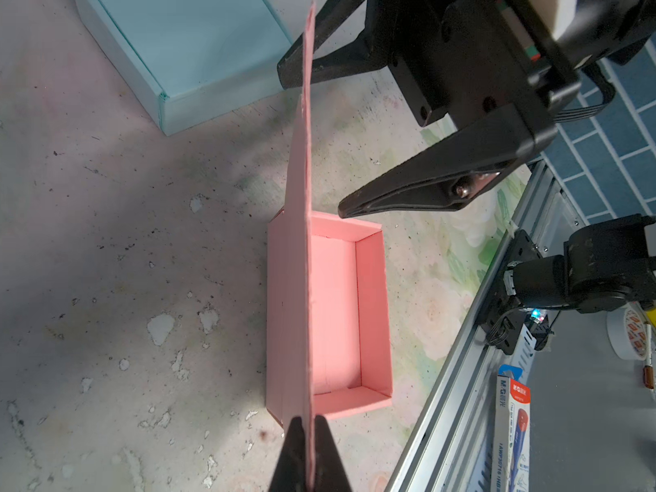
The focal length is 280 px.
- Is the camera closer to the closed pale-blue cardboard box at (197,55) than to pixel (285,101)?
- Yes.
- Tell me whether the open tray at (335,315) is closer to the camera than pixel (530,386).
- Yes.
- Determine the distance from the open tray at (335,315) to the closed pale-blue cardboard box at (197,55).
- Approximately 242 millimetres.
